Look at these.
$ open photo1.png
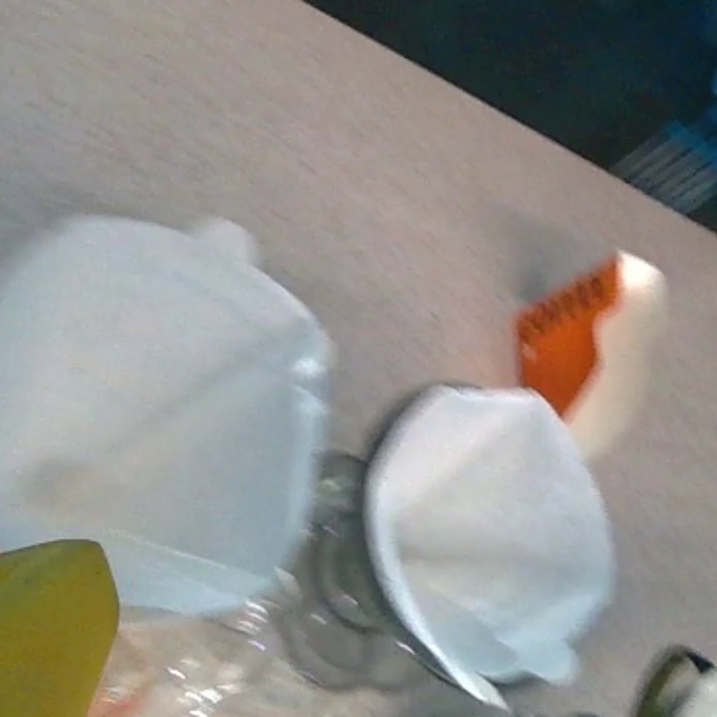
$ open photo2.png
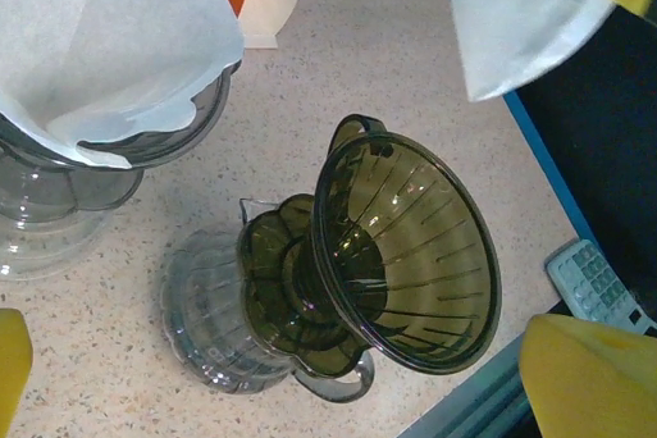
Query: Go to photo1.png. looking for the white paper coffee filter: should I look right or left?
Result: right
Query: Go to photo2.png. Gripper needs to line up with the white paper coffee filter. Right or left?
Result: left
